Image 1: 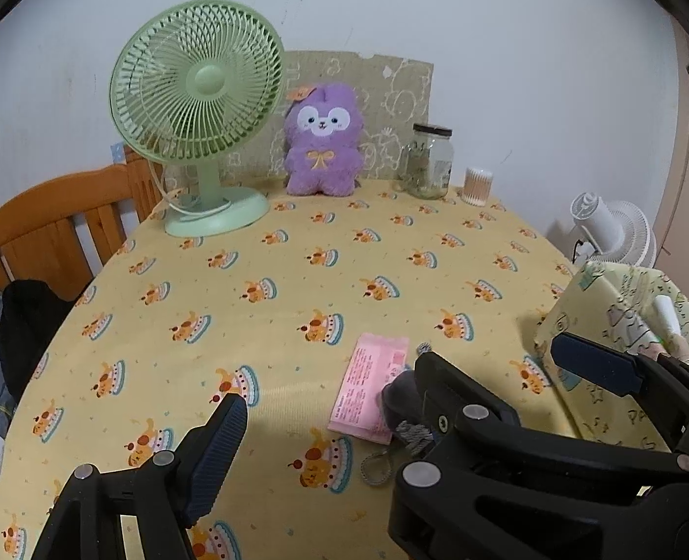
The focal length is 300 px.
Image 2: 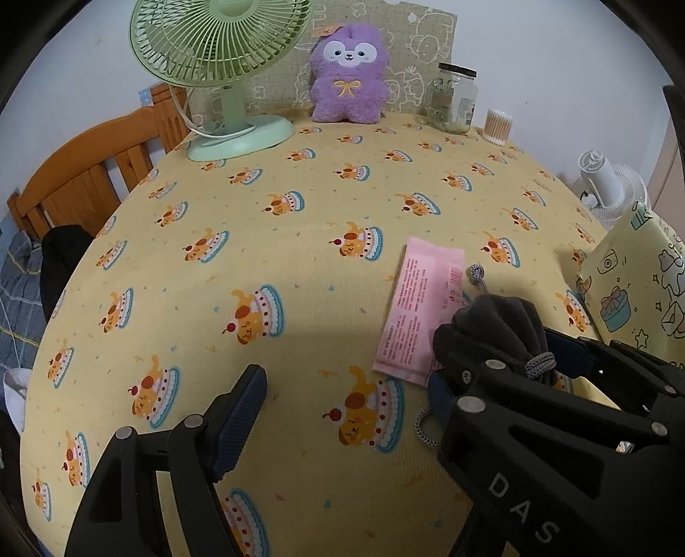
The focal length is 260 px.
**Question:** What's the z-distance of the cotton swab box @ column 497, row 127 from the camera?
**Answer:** 376mm

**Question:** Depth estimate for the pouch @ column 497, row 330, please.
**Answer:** 96mm

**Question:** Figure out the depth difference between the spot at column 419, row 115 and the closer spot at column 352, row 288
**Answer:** 303mm

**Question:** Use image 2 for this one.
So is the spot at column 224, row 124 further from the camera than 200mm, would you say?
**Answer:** yep

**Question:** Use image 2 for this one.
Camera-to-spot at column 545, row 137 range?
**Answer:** 460mm

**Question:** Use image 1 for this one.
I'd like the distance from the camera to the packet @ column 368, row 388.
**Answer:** 188mm

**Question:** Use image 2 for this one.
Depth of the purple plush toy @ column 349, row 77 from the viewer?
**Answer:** 320mm

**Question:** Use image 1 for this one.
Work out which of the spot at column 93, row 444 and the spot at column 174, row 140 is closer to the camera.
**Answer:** the spot at column 93, row 444

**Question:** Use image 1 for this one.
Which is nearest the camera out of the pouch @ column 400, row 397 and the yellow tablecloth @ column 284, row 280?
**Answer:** the pouch

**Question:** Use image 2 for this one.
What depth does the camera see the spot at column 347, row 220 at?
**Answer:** 200mm

